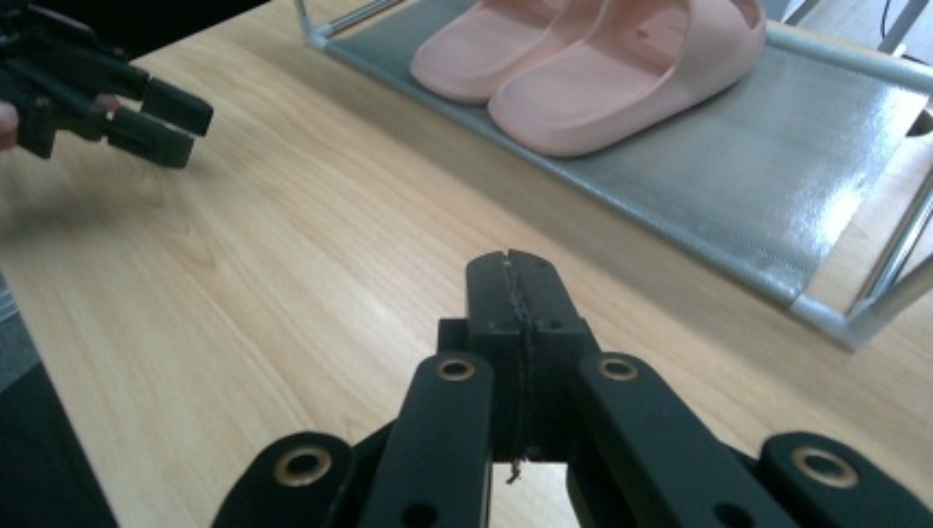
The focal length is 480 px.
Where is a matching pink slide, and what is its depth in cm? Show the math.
Pixel: (659, 29)
Endpoints: (416, 78), (740, 78)
Size in the image = 740 - 416 = 324 px
Physical size ≈ 24.6 cm
Depth = focal length · physical size / size in the image = 480 · 24.6 / 324 = 36.4 cm
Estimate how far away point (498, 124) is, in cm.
33.4
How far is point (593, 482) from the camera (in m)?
0.07
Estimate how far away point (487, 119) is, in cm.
35.6
